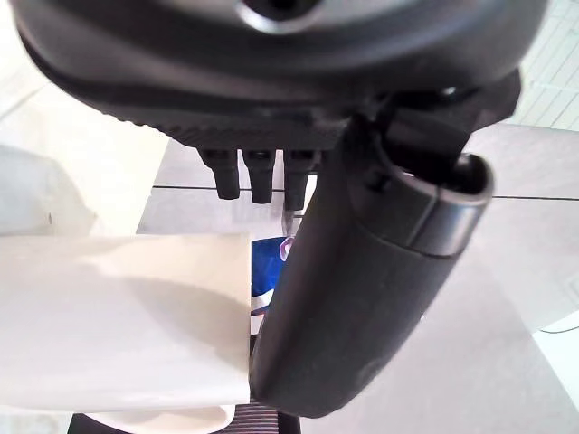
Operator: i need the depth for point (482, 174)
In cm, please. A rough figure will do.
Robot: 5 cm
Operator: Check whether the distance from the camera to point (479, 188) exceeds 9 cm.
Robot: no
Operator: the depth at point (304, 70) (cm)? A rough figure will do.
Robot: 4 cm
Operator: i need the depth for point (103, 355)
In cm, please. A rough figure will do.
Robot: 7 cm
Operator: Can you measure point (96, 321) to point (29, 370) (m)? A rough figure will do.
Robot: 0.02 m
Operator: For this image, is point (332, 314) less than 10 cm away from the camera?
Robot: yes
